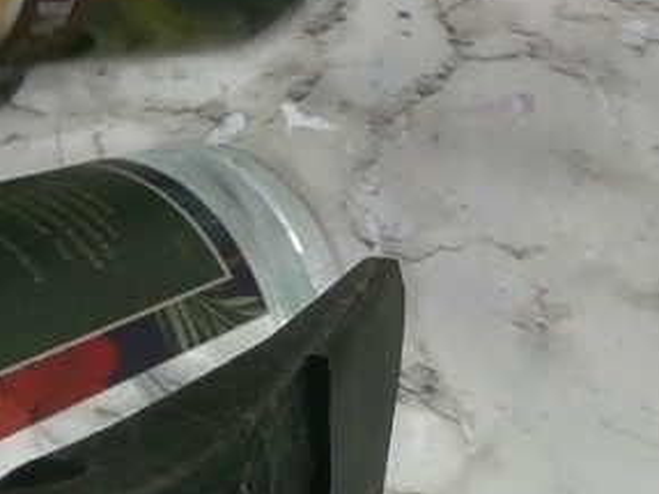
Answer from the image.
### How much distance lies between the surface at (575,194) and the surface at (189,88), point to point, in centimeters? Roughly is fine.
I get 12 centimeters.

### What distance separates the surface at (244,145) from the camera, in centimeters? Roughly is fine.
Close to 29 centimeters.

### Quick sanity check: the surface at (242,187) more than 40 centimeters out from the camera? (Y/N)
N

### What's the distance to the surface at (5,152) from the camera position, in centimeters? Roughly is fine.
Close to 35 centimeters.

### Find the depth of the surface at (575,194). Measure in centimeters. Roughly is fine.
23 centimeters or so.

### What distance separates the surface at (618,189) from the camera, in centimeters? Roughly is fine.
Roughly 22 centimeters from the viewpoint.

